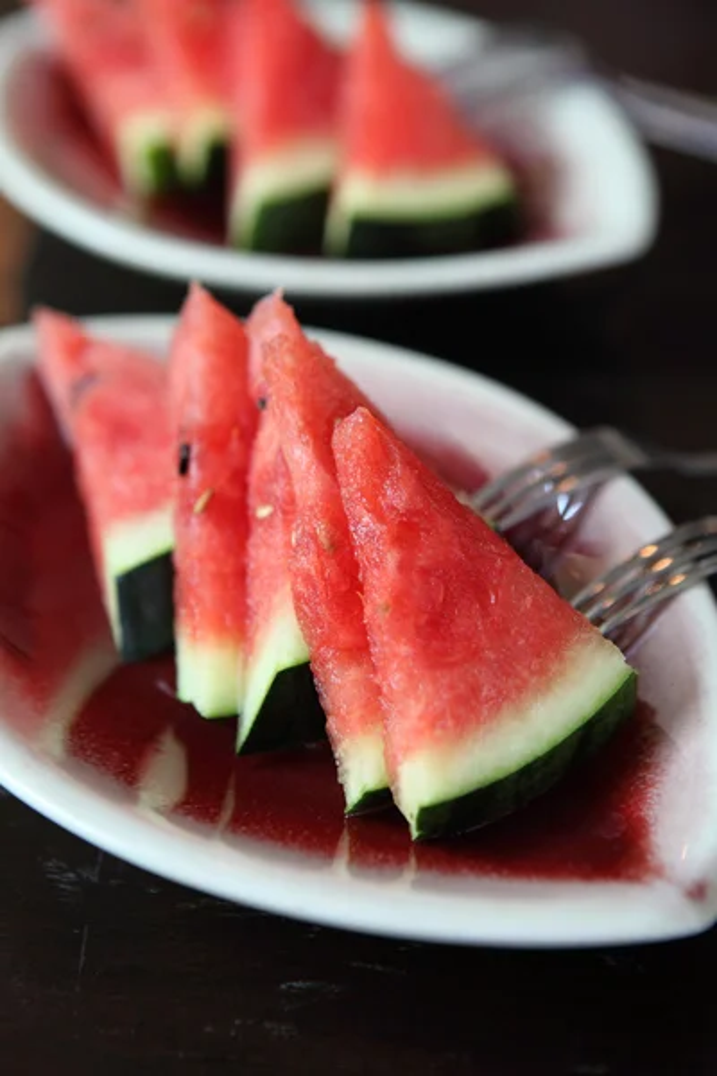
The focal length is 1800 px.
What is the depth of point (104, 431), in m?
0.45
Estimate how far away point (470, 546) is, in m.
0.38
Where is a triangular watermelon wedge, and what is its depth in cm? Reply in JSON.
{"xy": [328, 564], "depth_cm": 37.6}
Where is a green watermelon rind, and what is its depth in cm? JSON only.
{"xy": [531, 772], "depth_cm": 36.5}
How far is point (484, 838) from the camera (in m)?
0.37
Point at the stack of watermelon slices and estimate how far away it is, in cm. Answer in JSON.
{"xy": [323, 571], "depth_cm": 37.6}
